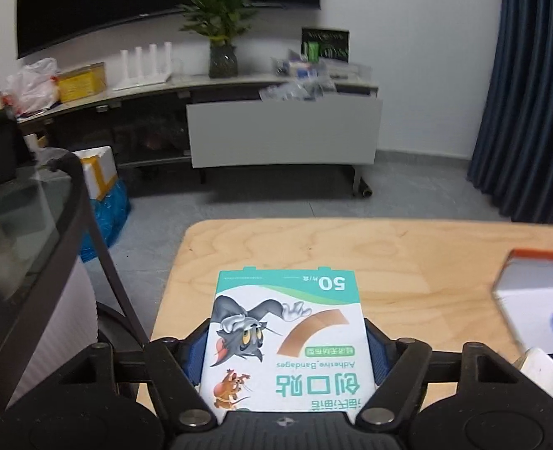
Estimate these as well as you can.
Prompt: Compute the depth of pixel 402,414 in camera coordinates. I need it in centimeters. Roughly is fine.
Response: 6 centimeters

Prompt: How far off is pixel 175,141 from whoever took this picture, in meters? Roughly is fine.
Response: 1.07 meters

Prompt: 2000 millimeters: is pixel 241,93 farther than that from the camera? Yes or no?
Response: No

